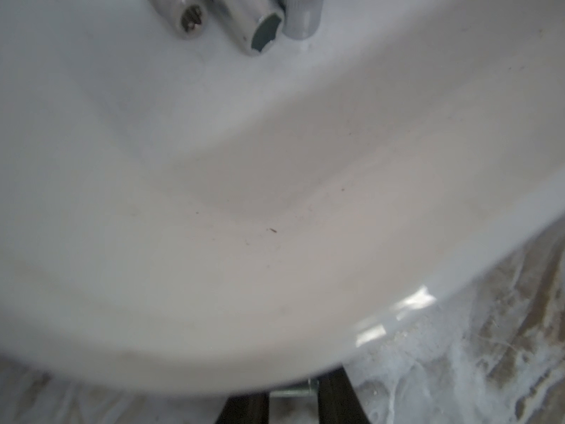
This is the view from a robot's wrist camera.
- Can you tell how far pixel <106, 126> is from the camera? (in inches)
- ~3.6 inches
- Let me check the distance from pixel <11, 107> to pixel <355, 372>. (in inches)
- ~6.4 inches
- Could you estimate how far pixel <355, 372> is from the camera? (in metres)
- ~0.096 metres
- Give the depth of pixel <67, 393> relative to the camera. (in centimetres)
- ~9.5 centimetres
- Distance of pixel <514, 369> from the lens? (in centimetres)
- ~9.7 centimetres
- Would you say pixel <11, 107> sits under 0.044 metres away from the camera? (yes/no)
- no
